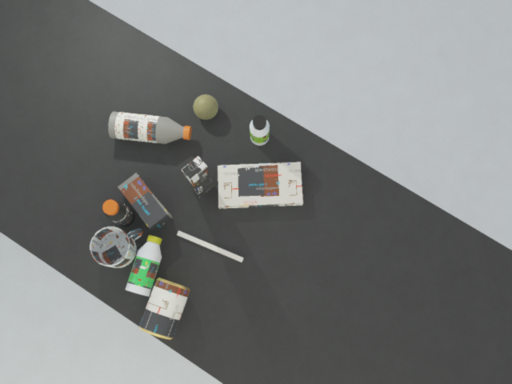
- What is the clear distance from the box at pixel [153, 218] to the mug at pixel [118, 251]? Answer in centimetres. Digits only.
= 1.5
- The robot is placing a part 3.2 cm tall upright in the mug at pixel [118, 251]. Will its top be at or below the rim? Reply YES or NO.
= YES
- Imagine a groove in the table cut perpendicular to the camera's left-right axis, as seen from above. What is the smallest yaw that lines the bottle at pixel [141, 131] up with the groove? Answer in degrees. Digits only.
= 80
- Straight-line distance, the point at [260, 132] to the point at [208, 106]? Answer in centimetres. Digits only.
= 13.7
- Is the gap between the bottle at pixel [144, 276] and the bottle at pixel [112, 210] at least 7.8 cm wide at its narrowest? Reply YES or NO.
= NO
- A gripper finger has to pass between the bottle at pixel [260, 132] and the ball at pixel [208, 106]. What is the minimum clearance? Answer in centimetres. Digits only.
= 8.8
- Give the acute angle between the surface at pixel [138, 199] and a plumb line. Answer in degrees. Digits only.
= 90
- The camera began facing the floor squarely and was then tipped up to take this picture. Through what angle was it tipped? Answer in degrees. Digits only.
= 13
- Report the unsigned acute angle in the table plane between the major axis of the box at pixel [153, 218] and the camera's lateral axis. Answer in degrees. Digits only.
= 51
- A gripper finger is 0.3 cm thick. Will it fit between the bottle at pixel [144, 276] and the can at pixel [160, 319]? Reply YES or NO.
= YES
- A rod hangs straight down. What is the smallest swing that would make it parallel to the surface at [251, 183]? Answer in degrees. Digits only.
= 90
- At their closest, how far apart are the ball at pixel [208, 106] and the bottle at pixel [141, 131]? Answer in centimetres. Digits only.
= 2.9
